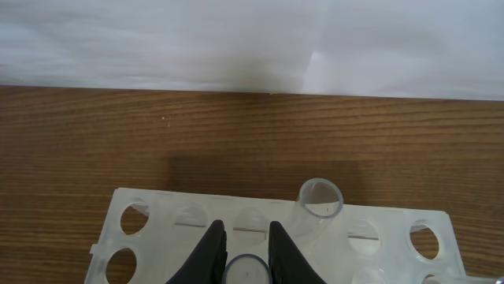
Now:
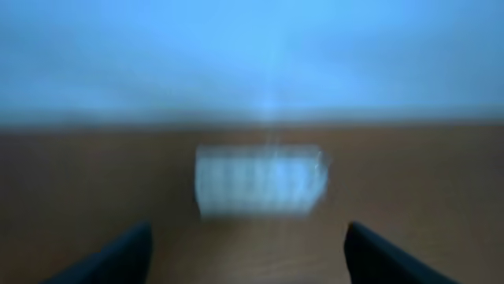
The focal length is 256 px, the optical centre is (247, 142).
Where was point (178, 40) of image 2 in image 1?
out of view
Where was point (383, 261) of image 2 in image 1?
on the gripper
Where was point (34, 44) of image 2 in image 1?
out of view
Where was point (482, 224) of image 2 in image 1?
out of view
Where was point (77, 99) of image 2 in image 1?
out of view
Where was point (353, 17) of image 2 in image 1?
out of view
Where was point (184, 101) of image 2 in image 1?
[154, 75]
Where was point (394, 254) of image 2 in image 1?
on the gripper
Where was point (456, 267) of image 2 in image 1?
out of view
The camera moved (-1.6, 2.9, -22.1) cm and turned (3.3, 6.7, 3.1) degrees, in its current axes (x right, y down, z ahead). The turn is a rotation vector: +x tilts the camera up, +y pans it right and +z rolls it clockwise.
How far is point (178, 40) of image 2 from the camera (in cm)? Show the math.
Same point in image 1: out of view, so can't triangulate
Depth by eye ~ 37.3 cm
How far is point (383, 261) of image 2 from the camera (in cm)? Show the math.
Same point in image 1: it moves with the camera, so can't triangulate
Depth by eye ~ 7.1 cm
